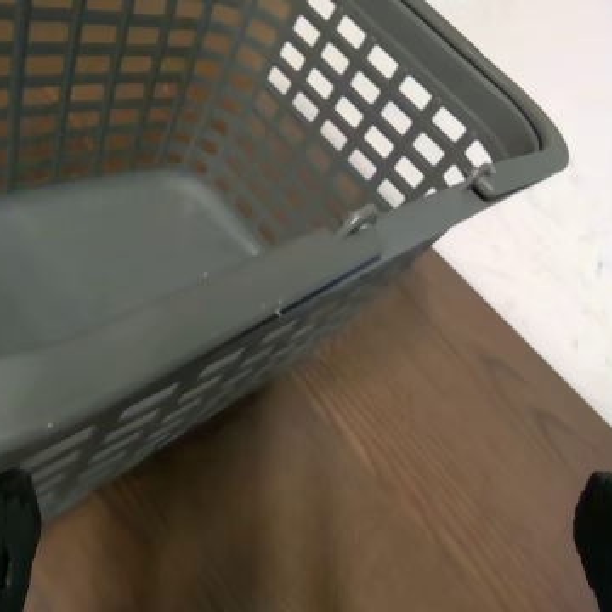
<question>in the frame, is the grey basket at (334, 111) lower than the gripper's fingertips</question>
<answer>no</answer>
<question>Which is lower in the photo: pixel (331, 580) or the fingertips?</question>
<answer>pixel (331, 580)</answer>
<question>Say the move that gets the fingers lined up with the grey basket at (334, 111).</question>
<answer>right: 0.018 m; up: 0.020 m</answer>
